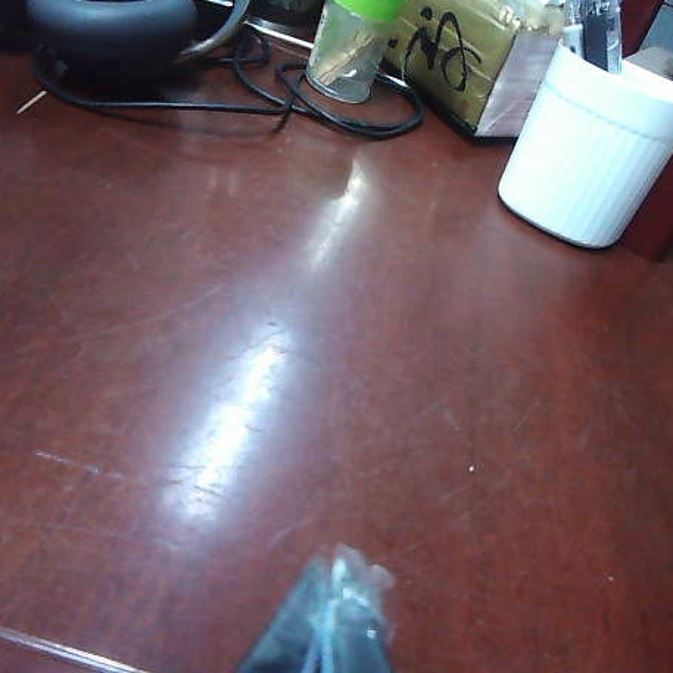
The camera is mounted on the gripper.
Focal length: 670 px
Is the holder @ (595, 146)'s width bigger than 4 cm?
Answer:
Yes.
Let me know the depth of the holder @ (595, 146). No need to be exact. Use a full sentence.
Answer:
The estimated depth of the holder @ (595, 146) from the camera is 38 cm.
